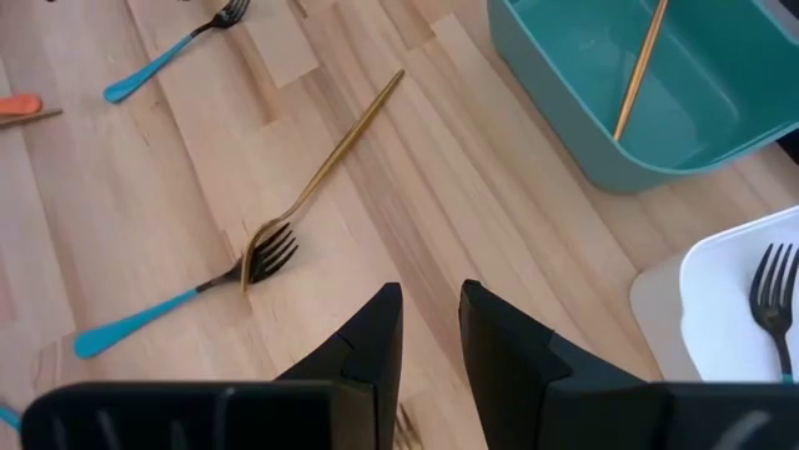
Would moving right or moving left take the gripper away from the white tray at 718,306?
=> left
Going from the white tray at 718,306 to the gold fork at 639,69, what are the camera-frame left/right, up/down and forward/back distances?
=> 3.7 cm left, 16.1 cm up, 2.3 cm forward
